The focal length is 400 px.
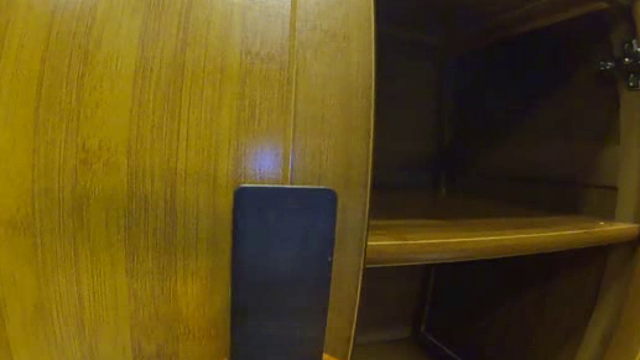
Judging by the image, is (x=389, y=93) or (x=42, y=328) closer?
(x=42, y=328)

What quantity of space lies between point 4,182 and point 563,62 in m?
0.436

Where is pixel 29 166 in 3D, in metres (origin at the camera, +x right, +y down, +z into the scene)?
(-0.116, -0.007, 0.128)

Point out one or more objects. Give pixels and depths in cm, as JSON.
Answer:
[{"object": "inner shelf", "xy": [492, 238], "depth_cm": 20.1}]

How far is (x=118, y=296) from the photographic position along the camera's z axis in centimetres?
14.1

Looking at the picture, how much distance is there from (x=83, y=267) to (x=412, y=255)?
14.9 cm

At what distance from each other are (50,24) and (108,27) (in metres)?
0.027

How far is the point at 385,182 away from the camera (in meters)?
0.508

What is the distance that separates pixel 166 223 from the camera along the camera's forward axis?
0.145m

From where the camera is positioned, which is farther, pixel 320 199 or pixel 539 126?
pixel 539 126

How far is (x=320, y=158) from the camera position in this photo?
0.158 metres

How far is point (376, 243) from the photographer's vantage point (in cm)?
18.3

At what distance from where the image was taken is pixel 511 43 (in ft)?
1.276

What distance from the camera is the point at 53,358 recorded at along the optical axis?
0.133 meters

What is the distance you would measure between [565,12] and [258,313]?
0.380 m

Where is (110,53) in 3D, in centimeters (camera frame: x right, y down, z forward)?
(-8.1, -5.7, 13.3)

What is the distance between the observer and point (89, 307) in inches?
5.43

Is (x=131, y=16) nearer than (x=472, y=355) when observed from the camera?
Yes
